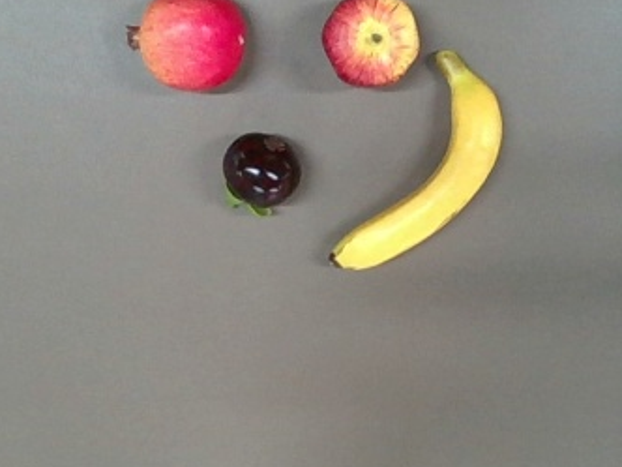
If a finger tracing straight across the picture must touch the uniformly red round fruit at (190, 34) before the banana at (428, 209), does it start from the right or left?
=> Left
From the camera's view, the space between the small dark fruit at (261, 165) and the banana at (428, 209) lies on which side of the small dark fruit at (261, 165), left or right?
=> Right
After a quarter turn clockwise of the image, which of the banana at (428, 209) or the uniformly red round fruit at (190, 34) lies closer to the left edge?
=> The banana
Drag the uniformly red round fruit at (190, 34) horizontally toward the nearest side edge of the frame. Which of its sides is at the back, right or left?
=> Right
